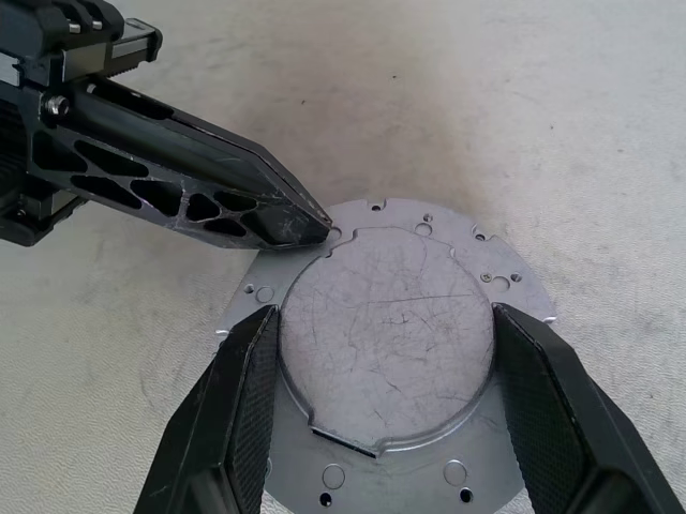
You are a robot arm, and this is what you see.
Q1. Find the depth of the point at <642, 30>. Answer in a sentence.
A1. In camera coordinates, the point at <642, 30> has a depth of 219 millimetres.

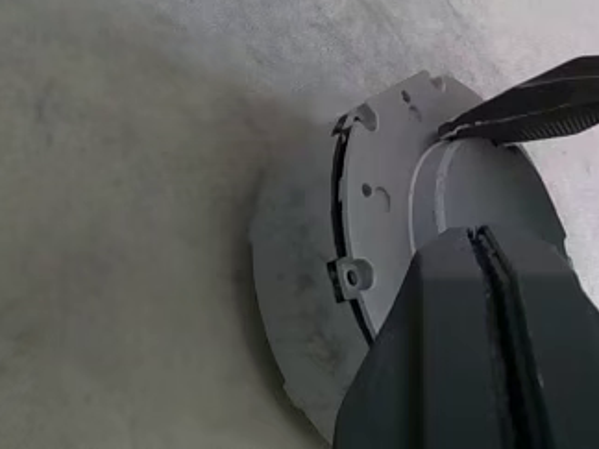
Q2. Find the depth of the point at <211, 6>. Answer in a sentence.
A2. In camera coordinates, the point at <211, 6> has a depth of 177 millimetres.

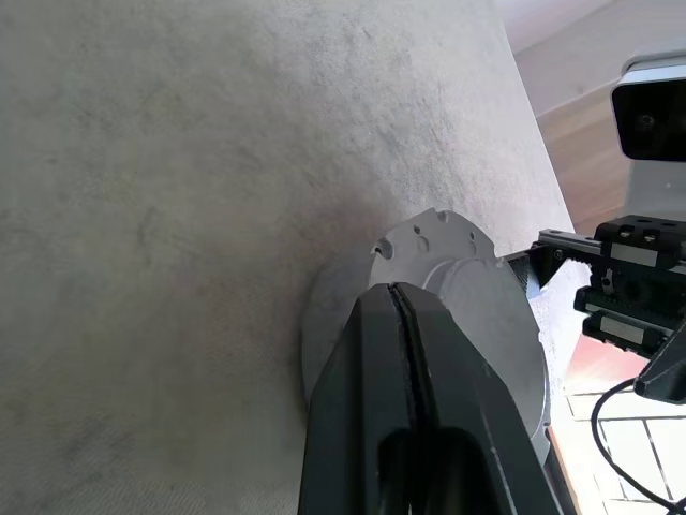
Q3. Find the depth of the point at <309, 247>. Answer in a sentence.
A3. In camera coordinates, the point at <309, 247> has a depth of 132 millimetres.

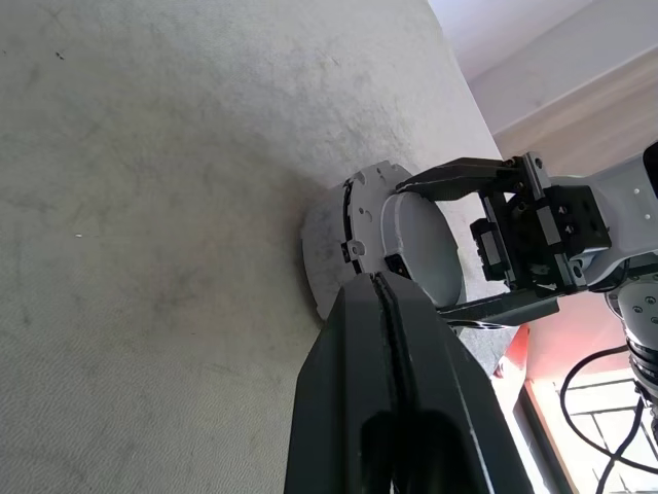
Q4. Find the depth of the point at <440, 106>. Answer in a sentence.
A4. In camera coordinates, the point at <440, 106> has a depth of 439 millimetres.

